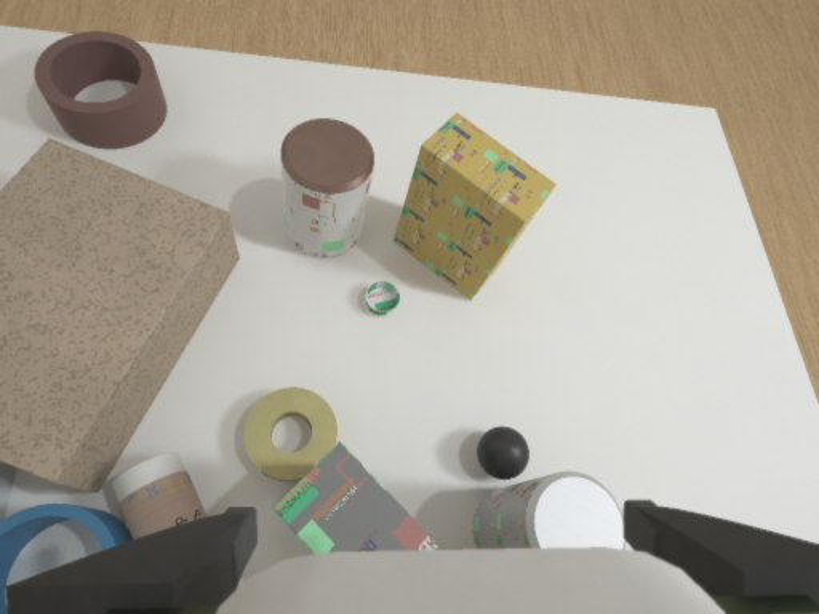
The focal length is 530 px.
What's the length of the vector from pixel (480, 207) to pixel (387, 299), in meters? 0.136 metres
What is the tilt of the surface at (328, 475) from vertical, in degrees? 90 degrees
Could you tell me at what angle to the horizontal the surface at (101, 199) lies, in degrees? 0 degrees
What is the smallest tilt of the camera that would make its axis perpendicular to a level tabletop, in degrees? 26 degrees
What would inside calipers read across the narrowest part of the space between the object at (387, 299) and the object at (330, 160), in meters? 0.044 metres
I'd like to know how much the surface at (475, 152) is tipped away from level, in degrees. 0 degrees
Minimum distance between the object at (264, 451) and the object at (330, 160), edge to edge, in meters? 0.130 metres
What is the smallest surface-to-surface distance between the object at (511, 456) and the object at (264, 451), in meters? 0.115 metres
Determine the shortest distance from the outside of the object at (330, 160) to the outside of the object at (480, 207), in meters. 0.032 metres
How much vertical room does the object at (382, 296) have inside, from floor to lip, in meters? 0.012 metres
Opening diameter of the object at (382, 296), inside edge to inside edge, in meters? 0.030 metres
